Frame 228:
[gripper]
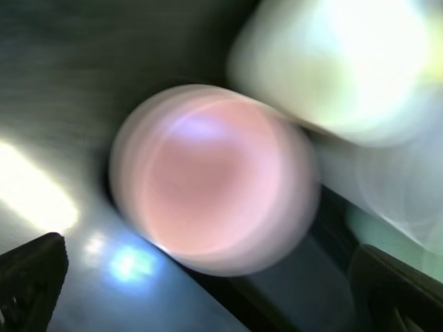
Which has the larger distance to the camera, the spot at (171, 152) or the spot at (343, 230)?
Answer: spot at (343, 230)
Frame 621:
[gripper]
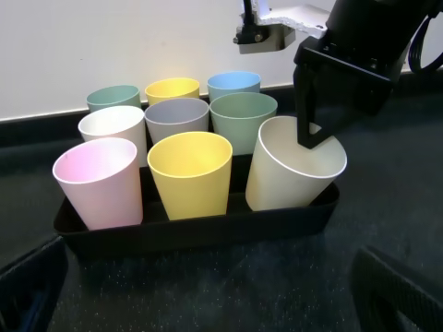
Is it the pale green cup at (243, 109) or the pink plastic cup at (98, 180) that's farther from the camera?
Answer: pale green cup
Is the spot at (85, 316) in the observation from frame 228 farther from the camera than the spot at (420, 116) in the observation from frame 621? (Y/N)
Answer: N.
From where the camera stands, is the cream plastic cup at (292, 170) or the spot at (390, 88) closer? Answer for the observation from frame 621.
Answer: spot at (390, 88)
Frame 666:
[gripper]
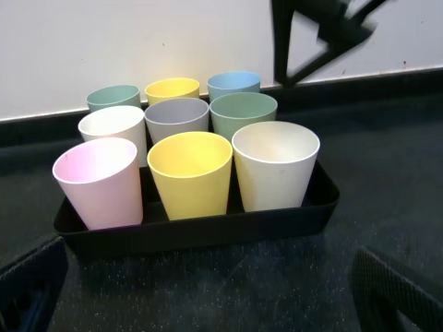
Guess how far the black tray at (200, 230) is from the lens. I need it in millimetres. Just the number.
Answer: 271
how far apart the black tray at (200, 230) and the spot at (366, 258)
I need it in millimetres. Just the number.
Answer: 190
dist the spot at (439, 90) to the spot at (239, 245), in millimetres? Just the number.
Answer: 473
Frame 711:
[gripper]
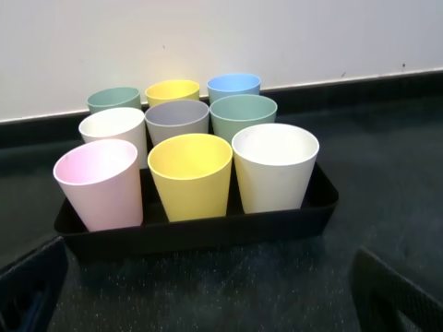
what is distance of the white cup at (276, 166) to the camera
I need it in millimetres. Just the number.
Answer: 248
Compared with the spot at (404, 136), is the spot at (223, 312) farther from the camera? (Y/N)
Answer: N.
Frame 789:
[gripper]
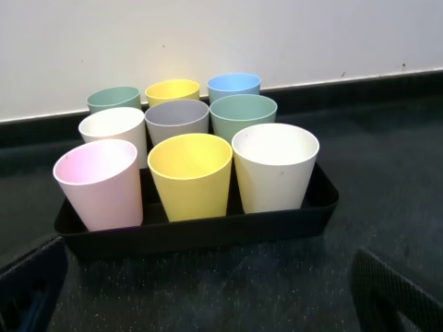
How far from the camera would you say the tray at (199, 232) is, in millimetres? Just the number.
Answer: 272
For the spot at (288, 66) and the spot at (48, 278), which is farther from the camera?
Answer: spot at (288, 66)
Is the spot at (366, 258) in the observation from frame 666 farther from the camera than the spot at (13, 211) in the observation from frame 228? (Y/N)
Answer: N.
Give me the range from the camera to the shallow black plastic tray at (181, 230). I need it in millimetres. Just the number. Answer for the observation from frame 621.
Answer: 267
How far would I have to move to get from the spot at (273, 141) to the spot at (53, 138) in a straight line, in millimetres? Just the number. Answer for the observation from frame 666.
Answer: 377
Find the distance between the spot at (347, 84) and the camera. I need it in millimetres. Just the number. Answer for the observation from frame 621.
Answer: 209
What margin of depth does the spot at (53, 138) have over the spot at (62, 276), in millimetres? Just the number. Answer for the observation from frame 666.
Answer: 384
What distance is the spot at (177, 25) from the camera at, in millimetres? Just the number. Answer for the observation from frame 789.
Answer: 417
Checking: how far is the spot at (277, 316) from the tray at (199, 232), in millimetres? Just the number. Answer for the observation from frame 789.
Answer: 92
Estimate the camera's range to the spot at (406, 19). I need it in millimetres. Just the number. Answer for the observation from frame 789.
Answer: 475
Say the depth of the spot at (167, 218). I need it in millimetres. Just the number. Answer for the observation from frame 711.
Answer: 322
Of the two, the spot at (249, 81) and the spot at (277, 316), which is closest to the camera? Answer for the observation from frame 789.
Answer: spot at (277, 316)
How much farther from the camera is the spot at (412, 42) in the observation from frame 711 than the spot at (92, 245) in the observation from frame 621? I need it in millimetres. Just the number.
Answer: 233
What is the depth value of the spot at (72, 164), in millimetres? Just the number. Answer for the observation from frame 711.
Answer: 274
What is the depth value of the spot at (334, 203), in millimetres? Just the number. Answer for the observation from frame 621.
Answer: 273
